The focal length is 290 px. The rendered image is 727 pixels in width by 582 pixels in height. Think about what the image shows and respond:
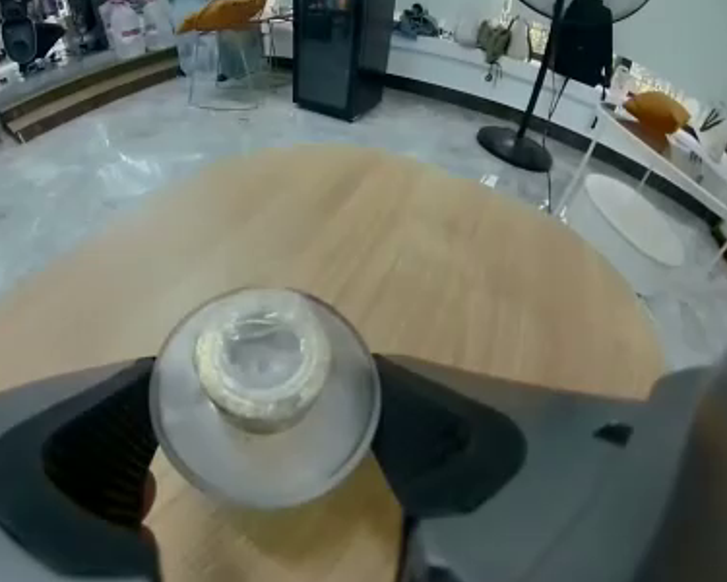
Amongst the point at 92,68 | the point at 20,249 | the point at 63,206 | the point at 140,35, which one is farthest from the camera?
the point at 140,35

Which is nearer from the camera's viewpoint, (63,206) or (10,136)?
(63,206)

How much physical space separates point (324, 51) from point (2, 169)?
1.986 metres

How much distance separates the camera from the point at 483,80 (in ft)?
5.355

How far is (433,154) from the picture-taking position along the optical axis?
1.342 metres

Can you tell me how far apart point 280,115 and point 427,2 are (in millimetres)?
1359

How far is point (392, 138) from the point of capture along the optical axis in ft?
4.527

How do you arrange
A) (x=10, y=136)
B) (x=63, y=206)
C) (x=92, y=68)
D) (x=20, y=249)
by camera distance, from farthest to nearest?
(x=92, y=68) → (x=10, y=136) → (x=63, y=206) → (x=20, y=249)

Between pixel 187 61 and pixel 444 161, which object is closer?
pixel 444 161

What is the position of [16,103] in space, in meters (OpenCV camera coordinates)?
(-2.360, -1.191, 0.797)

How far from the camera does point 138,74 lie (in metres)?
1.435

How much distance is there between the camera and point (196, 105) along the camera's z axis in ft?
4.462

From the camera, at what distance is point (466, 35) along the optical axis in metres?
1.471

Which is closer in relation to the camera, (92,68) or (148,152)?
(148,152)

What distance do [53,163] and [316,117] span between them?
149.9 centimetres

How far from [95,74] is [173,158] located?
1636 millimetres

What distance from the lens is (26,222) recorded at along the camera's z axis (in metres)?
0.631

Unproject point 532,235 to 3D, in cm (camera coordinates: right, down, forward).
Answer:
(15.6, -4.2, 26.9)

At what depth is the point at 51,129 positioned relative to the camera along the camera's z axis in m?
0.992

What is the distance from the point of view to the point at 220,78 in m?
1.649

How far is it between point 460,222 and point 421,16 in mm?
2082

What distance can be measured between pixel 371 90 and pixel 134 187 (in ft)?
4.453

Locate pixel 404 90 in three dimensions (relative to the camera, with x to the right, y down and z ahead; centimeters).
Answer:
(38.5, -140.6, 187.4)
